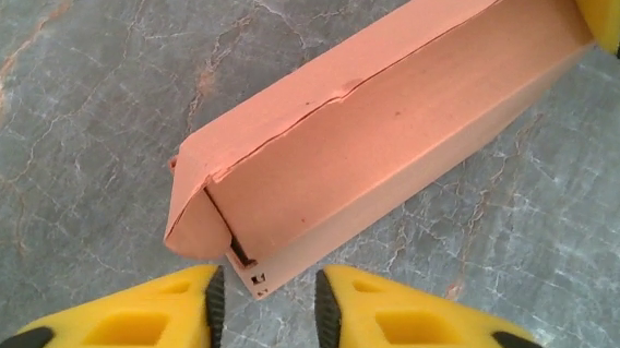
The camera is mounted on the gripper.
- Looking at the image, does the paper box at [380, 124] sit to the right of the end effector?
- Yes.
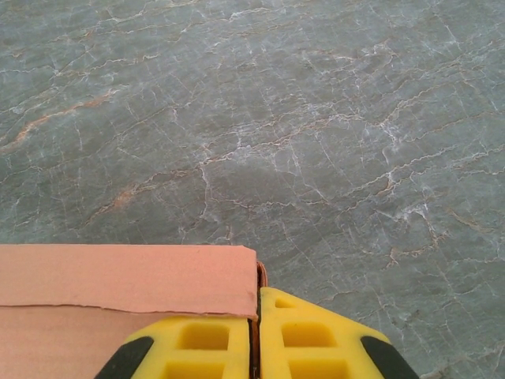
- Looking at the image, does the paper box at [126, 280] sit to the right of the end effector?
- No.
